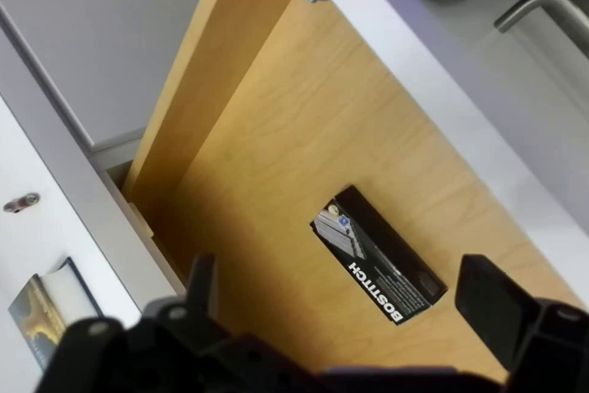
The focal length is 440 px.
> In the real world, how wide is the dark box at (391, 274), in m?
0.052 meters
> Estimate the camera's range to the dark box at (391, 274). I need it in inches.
13.7 inches
